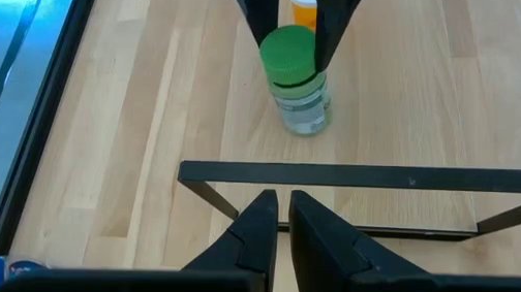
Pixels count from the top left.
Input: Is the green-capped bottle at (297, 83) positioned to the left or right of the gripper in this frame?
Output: right
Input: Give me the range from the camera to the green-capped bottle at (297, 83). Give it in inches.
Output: 9.5in
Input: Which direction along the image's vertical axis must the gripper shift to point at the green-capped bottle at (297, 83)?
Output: up
